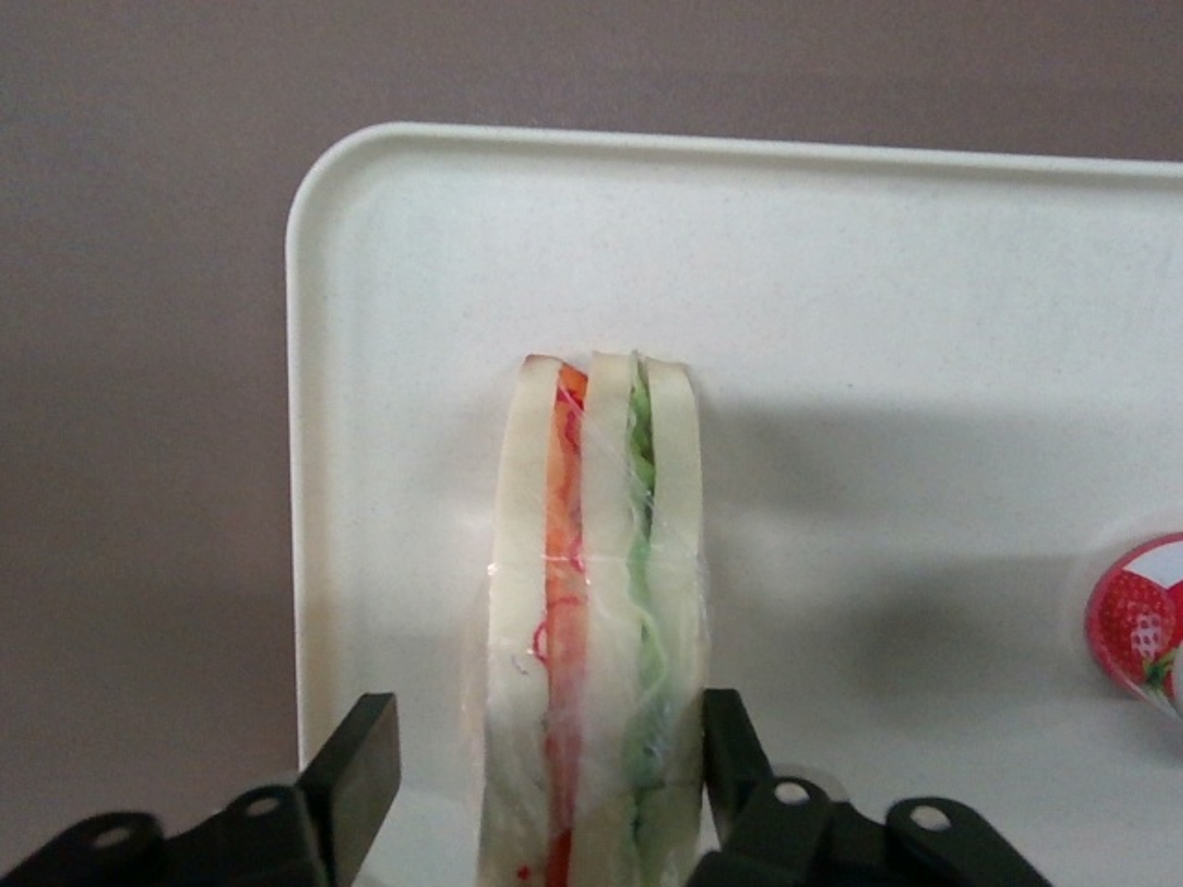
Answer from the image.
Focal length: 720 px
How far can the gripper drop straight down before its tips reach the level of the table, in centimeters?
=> 5.8 centimetres
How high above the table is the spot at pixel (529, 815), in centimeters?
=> 8.9 centimetres
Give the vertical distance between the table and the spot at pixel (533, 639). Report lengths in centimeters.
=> 7.7 centimetres
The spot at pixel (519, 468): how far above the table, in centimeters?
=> 4.5 centimetres
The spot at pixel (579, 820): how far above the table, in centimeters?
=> 8.9 centimetres
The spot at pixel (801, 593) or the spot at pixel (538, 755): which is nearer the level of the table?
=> the spot at pixel (801, 593)
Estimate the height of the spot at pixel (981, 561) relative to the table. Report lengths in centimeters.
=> 0.0 centimetres
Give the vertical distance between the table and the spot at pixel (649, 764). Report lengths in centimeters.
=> 8.3 centimetres
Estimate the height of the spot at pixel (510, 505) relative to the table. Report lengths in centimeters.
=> 5.4 centimetres
